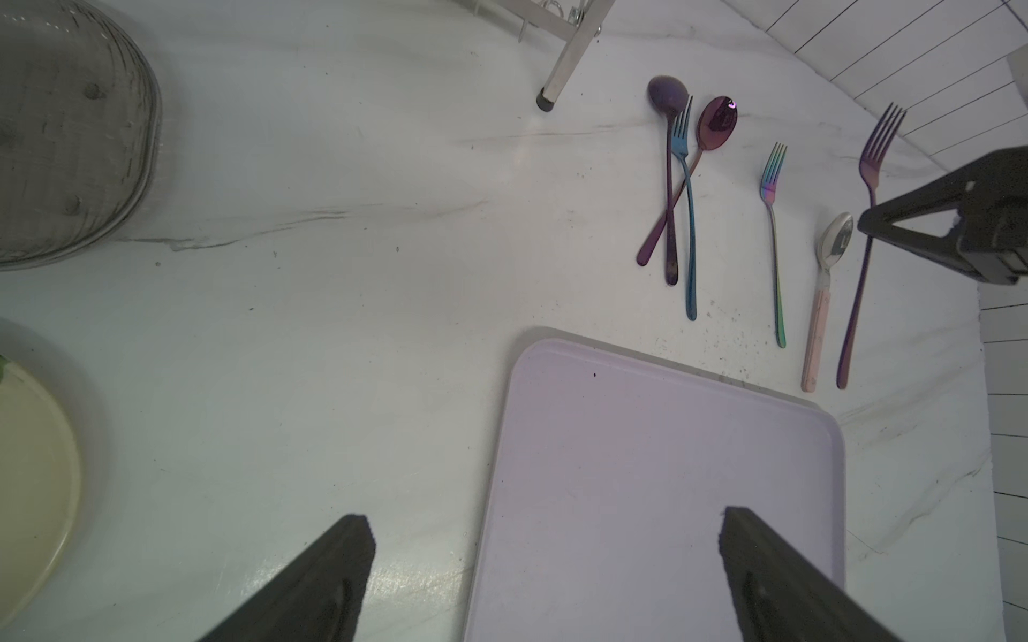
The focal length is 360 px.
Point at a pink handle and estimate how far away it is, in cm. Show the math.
Position in the image: (819, 315)
Edges: (807, 392), (823, 287)
Apparent size = sqrt((823 - 807)**2 + (392 - 287)**2) = 106 px
Physical size ~ 12.5 cm
Distance from the camera = focal length * physical size / apparent size = 360 * 12.5 / 106 = 42.5 cm
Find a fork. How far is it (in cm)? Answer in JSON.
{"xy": [872, 154], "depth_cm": 52.2}
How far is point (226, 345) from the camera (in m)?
0.210
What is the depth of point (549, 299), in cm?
29.4
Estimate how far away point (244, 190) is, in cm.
22.3
